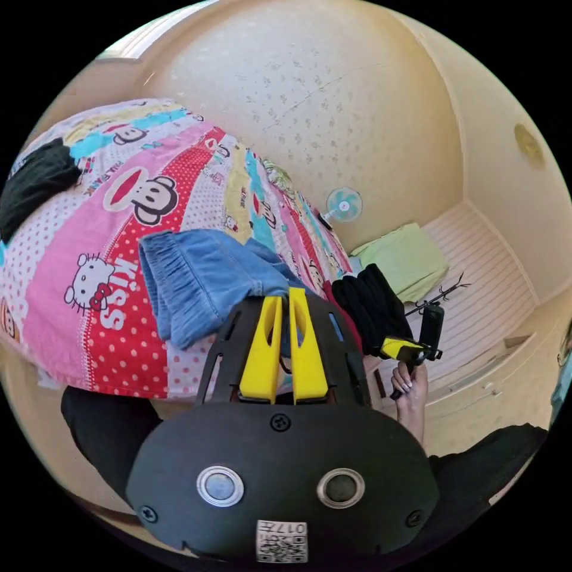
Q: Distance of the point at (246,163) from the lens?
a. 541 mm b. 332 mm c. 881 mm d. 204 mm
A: c.
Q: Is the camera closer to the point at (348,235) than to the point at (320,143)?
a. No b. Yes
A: a.
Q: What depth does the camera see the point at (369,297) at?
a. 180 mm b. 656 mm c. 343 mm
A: b.
